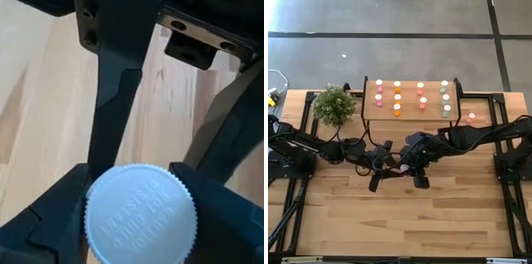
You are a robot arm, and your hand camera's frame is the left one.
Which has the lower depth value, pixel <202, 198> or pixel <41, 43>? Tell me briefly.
pixel <202, 198>
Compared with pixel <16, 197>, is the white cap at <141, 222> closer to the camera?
Yes
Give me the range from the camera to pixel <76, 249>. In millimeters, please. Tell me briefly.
I'd say 77 mm.
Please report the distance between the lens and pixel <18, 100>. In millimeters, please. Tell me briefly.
Roughly 376 mm.
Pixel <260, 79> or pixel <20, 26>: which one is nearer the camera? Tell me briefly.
The nearer one is pixel <260, 79>.
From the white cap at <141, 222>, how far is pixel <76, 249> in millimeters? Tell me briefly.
Around 16 mm, point to point.
